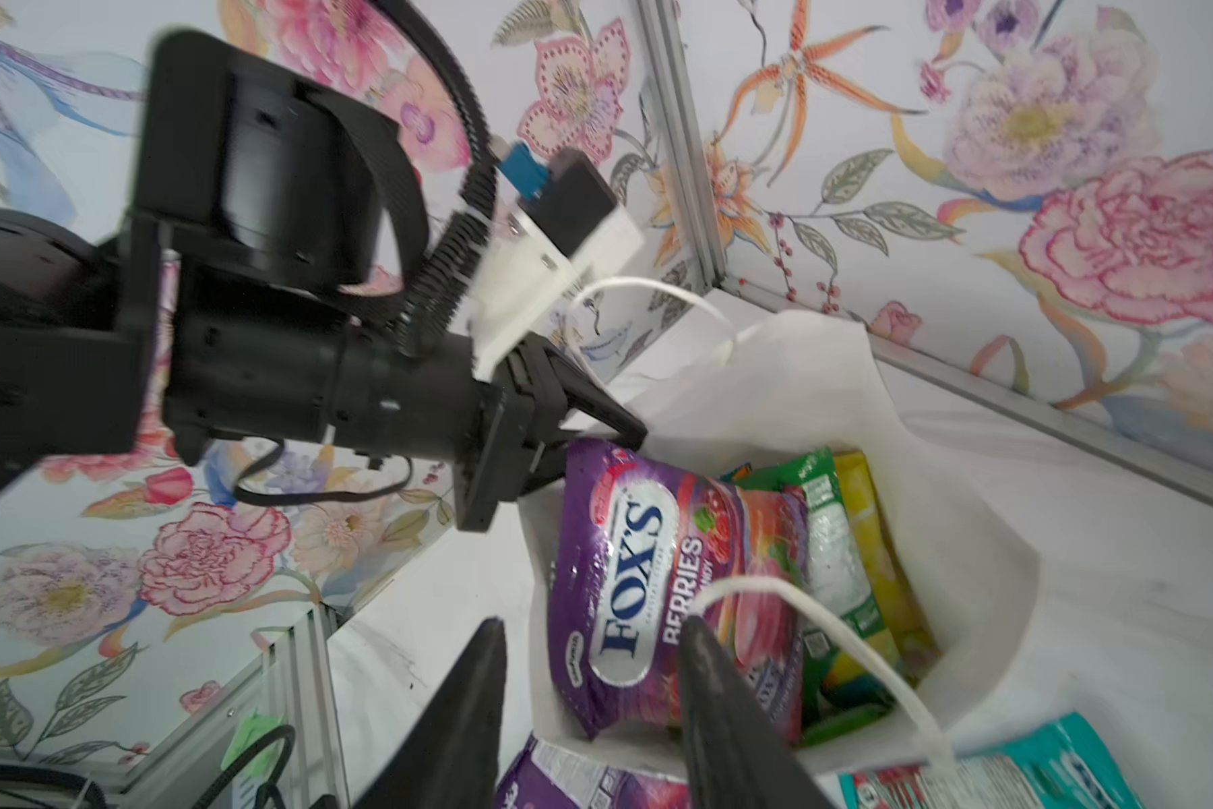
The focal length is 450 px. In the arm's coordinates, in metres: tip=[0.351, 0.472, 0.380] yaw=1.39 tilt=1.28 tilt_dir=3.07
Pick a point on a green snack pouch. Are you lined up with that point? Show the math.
Green snack pouch: at (831, 563)
Where the gripper would land if lowered straight down: (761, 807)
Offset right in the image ≈ 0.085 m
Offset up in the image ≈ 0.100 m
Image right, in the arm's axes = (cos(yaw), sin(yaw)) = (cos(1.39), sin(1.39)) = (0.180, 0.984)
Image up, in the arm's axes = (-sin(yaw), cos(yaw)) = (-0.984, 0.180)
Move = offset right × image right + offset up × image up = 0.085 × (0.180, 0.984) + 0.100 × (-0.984, 0.180) = (-0.083, 0.102) m
Target = tip + move = (0.351, 0.472) + (-0.083, 0.102) = (0.268, 0.574) m
Length of the move = √((-0.083)² + 0.102²) = 0.132 m
Lined up (within 0.02 m)? 0.132 ≥ 0.02, so no
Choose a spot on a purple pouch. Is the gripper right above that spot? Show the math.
Purple pouch: at (660, 532)
Where the gripper would land if lowered straight down: (761, 807)
Offset right in the image ≈ -0.006 m
Offset up in the image ≈ 0.092 m
Image right, in the arm's axes = (cos(yaw), sin(yaw)) = (cos(1.39), sin(1.39)) = (0.180, 0.984)
Image up, in the arm's axes = (-sin(yaw), cos(yaw)) = (-0.984, 0.180)
Move = offset right × image right + offset up × image up = -0.006 × (0.180, 0.984) + 0.092 × (-0.984, 0.180) = (-0.092, 0.011) m
Target = tip + move = (0.351, 0.472) + (-0.092, 0.011) = (0.259, 0.483) m
Length of the move = √((-0.092)² + 0.011²) = 0.093 m
Lined up (within 0.02 m)? 0.093 ≥ 0.02, so no
